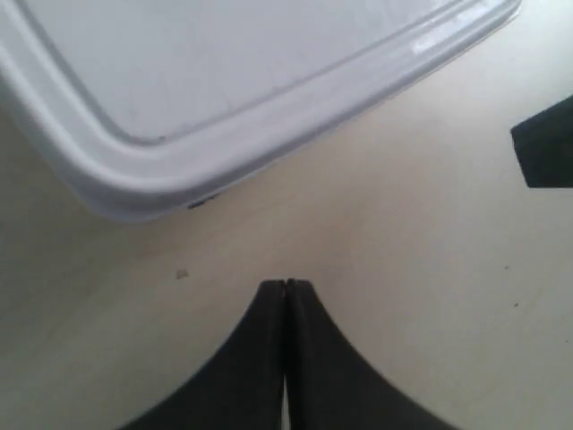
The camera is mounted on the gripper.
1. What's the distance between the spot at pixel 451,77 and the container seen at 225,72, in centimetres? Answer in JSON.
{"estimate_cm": 15.5}
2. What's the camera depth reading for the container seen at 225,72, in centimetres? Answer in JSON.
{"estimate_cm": 11.6}
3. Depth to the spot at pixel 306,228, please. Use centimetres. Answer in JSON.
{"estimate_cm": 18.7}
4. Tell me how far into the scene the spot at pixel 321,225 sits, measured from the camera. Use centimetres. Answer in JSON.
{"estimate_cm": 19.0}
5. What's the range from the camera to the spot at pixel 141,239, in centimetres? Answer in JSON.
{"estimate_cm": 16.4}
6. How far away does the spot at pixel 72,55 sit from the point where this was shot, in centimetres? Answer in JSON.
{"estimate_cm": 10.2}
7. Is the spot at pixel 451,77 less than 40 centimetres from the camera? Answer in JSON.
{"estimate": true}
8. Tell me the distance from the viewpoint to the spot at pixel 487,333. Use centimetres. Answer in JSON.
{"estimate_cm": 21.0}
